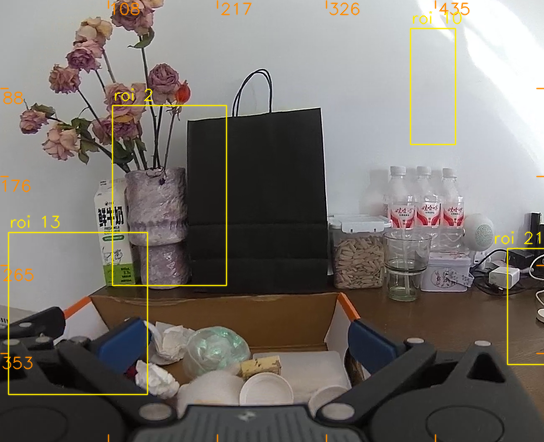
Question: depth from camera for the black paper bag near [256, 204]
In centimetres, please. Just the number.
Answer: 55.3

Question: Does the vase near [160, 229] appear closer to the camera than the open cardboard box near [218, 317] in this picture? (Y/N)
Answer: N

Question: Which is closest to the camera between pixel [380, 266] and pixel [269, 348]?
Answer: pixel [269, 348]

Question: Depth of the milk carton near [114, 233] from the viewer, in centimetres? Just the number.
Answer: 60.3

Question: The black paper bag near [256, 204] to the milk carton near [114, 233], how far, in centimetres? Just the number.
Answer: 31.6

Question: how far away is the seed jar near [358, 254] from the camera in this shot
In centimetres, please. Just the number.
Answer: 54.5

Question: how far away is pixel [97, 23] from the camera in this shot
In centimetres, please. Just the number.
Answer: 42.1

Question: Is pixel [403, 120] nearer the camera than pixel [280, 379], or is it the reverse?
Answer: pixel [280, 379]

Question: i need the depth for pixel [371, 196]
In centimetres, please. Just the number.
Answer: 63.7

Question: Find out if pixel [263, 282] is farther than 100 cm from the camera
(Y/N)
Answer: N

